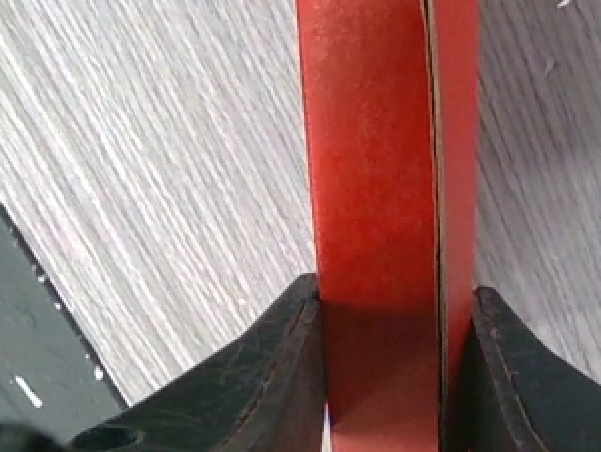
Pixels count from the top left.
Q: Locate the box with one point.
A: [385, 226]
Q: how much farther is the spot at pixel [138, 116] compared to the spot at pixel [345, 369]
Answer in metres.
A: 0.090 m
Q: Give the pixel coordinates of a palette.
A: Can't see any palette
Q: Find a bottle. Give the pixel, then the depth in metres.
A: Not in frame
